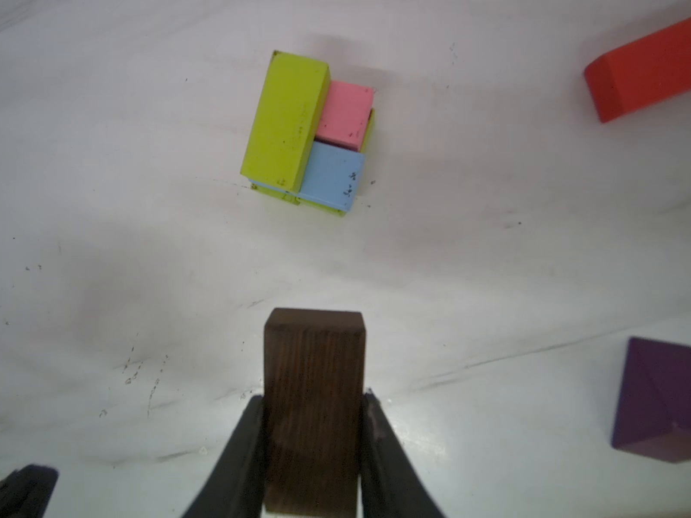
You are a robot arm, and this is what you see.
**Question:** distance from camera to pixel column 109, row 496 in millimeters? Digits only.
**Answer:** 213

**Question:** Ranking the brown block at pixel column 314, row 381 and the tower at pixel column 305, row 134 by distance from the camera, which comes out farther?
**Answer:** tower

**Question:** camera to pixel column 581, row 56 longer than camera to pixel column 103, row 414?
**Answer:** no

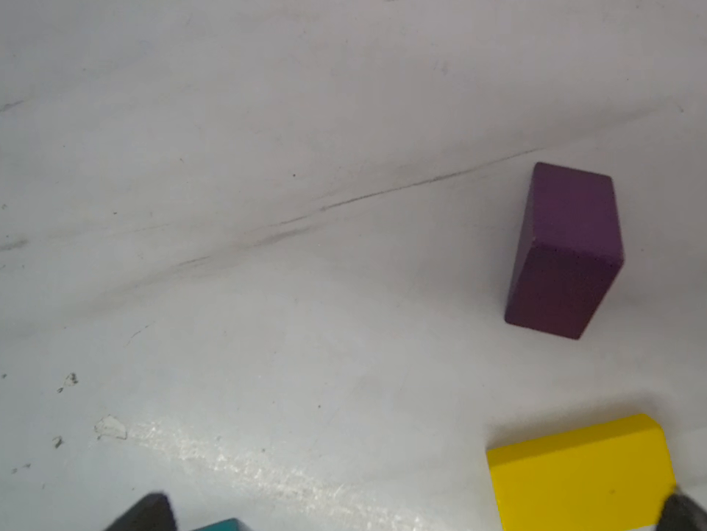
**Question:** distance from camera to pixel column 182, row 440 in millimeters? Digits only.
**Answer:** 208

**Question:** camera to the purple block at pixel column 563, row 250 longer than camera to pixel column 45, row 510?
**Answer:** no

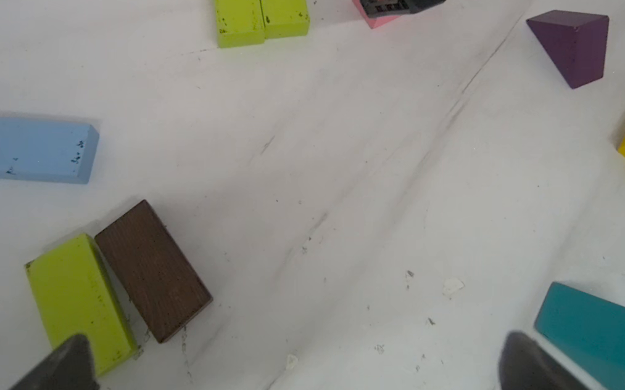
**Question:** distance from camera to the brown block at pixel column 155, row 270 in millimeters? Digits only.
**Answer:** 211

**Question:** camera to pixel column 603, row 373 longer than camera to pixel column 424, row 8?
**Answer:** yes

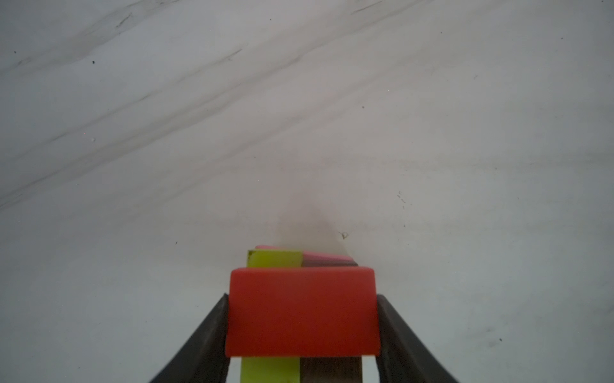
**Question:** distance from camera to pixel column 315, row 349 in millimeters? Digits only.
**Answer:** 84

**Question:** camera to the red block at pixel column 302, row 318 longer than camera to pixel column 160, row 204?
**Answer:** no

